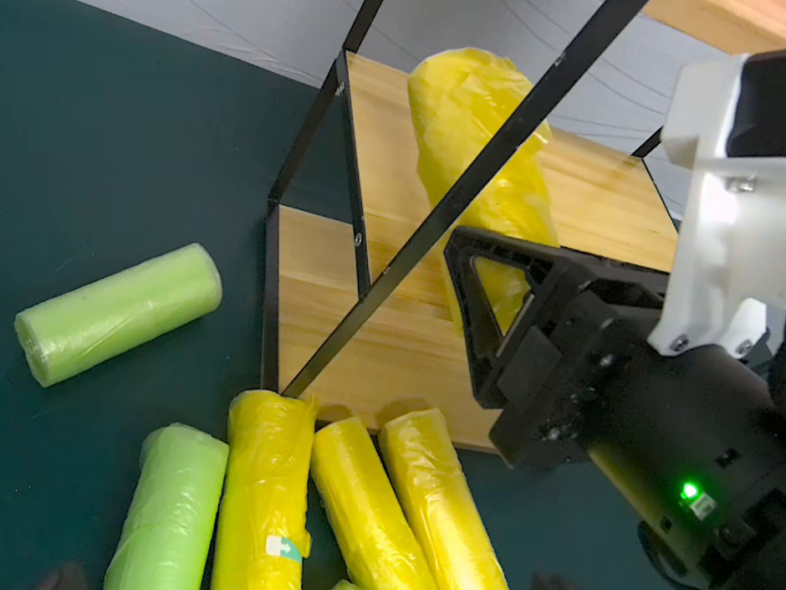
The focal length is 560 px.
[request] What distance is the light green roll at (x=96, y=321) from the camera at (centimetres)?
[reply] It's about 37.0 cm away.
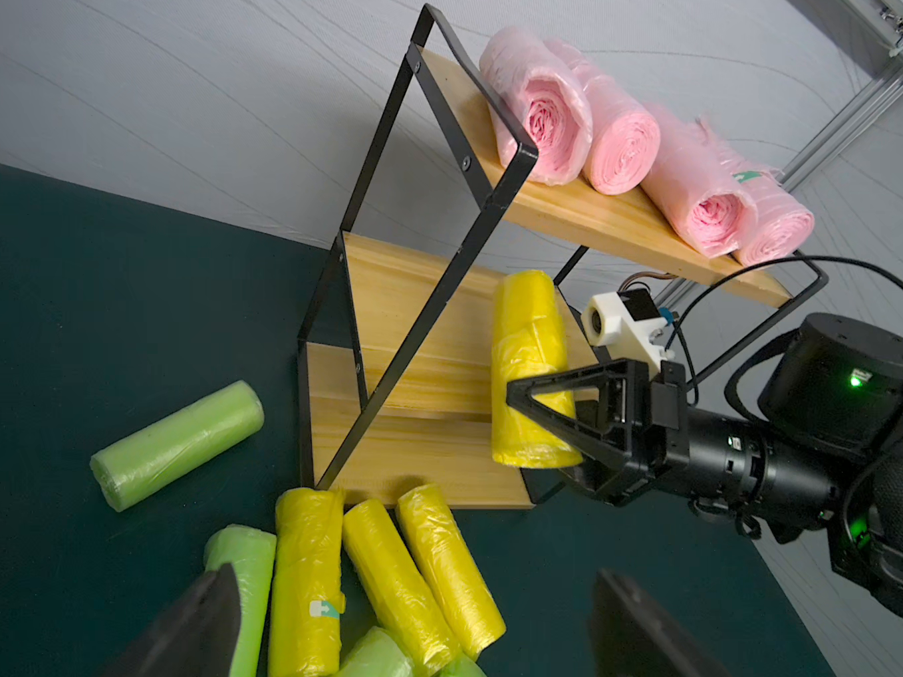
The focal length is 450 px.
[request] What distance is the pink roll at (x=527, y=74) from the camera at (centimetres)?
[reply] It's about 22.4 cm away.
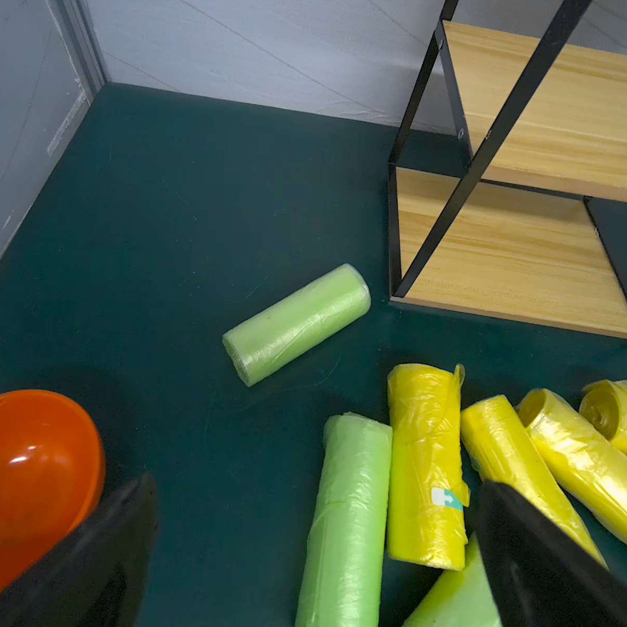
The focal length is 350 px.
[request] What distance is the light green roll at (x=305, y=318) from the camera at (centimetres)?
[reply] It's about 31.0 cm away.
